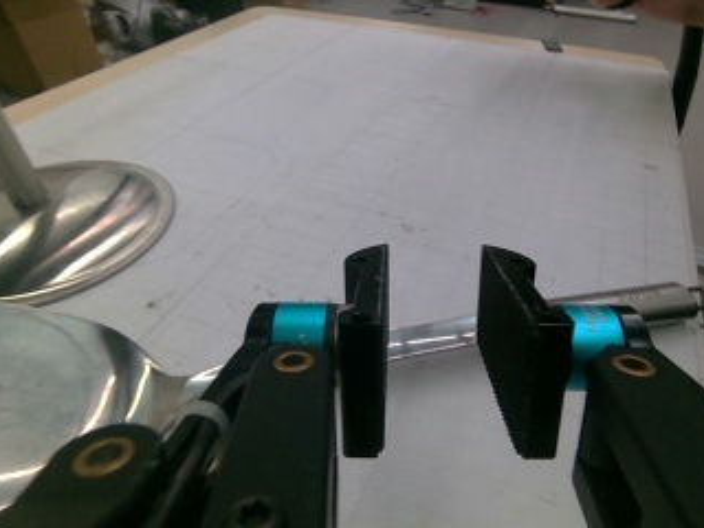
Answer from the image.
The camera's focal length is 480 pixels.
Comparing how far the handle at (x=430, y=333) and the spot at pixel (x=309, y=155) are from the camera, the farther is the spot at pixel (x=309, y=155).
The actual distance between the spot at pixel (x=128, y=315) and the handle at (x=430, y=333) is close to 14.8 cm.
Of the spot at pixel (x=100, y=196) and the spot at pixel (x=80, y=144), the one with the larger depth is the spot at pixel (x=80, y=144).
